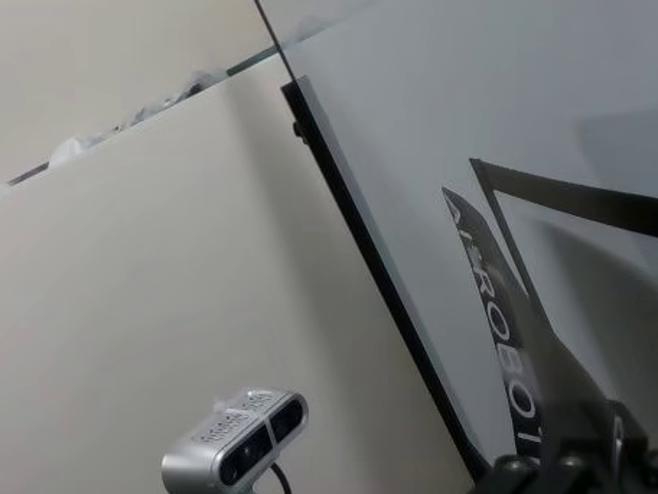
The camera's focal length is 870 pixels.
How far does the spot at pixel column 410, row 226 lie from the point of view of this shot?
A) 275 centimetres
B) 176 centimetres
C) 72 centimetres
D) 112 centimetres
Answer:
C) 72 centimetres
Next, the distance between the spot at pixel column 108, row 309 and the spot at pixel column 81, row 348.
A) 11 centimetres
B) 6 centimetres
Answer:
B) 6 centimetres
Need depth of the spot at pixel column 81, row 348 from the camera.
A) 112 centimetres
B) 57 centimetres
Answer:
A) 112 centimetres
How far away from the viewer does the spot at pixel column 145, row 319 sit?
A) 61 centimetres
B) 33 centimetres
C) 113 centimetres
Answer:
C) 113 centimetres
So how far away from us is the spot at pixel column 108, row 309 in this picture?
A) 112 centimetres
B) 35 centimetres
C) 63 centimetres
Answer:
A) 112 centimetres
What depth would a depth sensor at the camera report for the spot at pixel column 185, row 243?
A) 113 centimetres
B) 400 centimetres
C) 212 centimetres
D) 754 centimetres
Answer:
A) 113 centimetres
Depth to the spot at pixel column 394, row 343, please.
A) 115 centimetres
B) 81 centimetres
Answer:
A) 115 centimetres
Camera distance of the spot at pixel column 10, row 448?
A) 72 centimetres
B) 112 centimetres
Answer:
B) 112 centimetres
